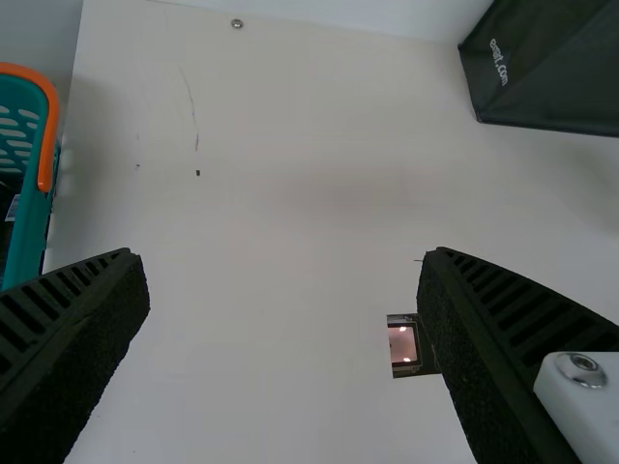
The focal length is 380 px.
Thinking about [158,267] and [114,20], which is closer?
[158,267]

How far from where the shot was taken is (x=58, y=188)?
348 mm

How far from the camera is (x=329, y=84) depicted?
0.465 m

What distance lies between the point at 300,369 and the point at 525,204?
13.82 inches

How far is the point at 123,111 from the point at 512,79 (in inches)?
17.24

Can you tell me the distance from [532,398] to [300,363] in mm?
303

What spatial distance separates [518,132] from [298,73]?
1.028ft

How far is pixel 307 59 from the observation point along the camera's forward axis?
469 millimetres

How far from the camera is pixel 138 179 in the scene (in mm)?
370

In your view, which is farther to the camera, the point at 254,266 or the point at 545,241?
the point at 545,241

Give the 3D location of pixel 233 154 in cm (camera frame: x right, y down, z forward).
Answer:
(-8.1, -7.7, 40.2)

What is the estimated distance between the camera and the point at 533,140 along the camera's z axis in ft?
1.701

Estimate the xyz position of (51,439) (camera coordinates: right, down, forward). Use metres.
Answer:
(-0.049, 0.041, 0.071)

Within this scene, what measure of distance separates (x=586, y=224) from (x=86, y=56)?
0.636m

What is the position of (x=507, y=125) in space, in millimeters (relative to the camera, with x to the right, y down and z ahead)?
(269, -137, 510)

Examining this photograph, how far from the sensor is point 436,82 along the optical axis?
510 mm

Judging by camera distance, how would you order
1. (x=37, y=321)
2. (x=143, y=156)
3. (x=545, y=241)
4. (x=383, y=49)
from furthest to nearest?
(x=383, y=49)
(x=545, y=241)
(x=143, y=156)
(x=37, y=321)

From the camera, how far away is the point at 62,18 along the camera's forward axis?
0.455 metres

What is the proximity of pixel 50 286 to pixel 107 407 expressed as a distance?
266 millimetres

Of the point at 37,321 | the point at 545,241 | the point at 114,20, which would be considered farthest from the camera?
the point at 545,241

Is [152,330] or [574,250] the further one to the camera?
[574,250]

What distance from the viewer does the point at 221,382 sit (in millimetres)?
327

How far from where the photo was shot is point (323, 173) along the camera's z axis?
421 millimetres
